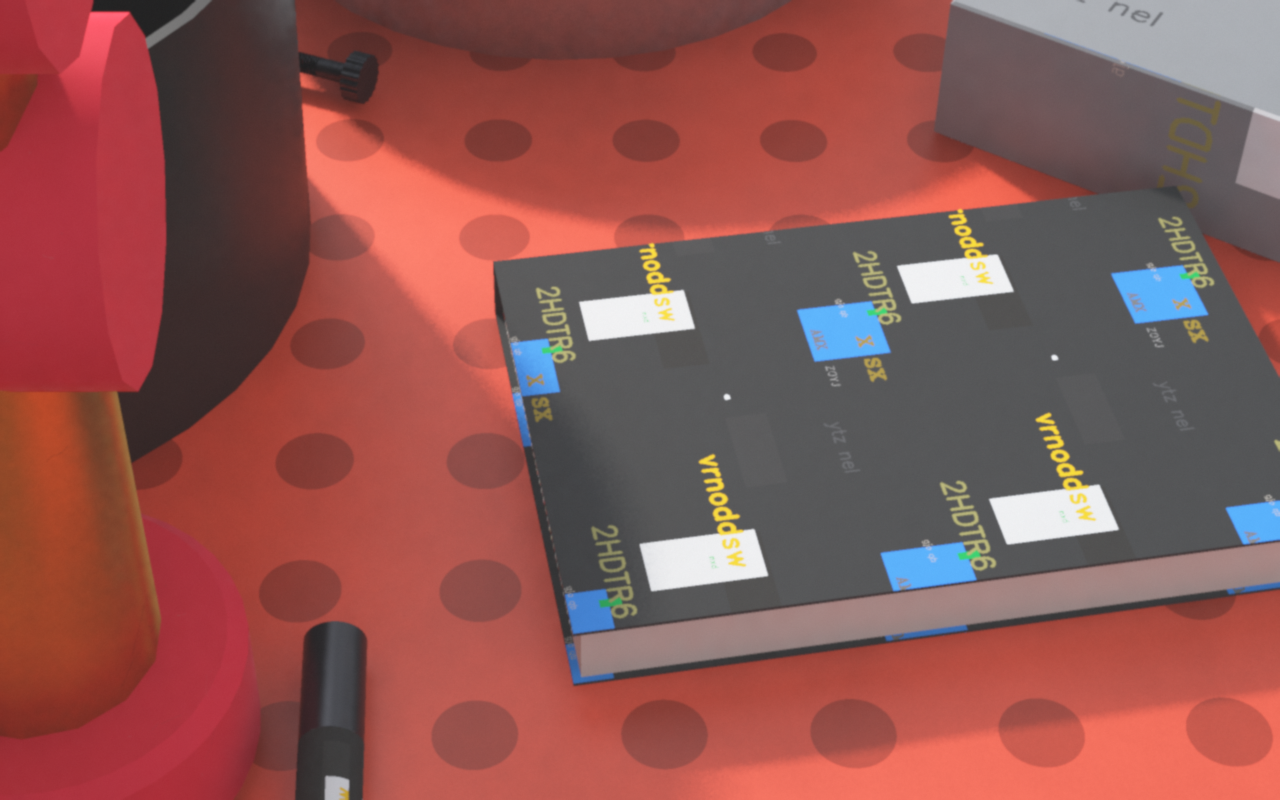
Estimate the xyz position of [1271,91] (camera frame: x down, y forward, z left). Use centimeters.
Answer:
(-8.0, 62.0, -16.4)

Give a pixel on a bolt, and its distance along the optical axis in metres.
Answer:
[346, 74], 0.674 metres

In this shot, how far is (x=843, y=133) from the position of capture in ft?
2.223

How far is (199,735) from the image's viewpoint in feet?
1.586

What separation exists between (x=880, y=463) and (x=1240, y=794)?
0.364ft

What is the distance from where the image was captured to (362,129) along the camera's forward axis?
2.216 feet

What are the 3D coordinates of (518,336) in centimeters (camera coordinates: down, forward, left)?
(-1.6, 58.9, 3.0)

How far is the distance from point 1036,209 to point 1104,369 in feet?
0.201

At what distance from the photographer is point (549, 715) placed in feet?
1.734

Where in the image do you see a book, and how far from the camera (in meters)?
(889,430), 0.568 meters

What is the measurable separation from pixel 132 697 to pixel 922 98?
31.3cm

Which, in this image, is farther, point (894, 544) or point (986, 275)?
point (986, 275)

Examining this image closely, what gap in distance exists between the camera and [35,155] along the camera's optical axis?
38.1 centimetres

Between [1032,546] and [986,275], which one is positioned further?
[986,275]

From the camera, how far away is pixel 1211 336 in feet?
1.945

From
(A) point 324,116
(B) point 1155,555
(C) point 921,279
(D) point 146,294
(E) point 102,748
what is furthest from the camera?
(A) point 324,116

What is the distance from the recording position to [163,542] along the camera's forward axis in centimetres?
51.6

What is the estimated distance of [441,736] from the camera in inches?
20.63

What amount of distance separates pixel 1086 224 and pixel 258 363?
21.8cm
